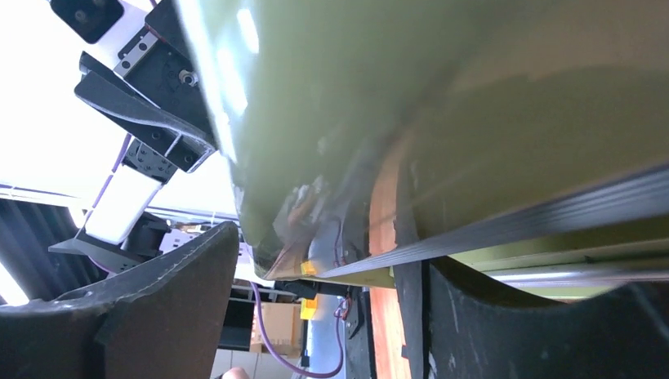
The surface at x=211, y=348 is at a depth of 11 centimetres.
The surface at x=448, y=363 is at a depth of 7 centimetres.
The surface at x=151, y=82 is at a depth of 28 centimetres.
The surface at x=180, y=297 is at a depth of 9 centimetres.
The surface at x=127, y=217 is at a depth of 48 centimetres.
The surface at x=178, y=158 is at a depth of 28 centimetres.
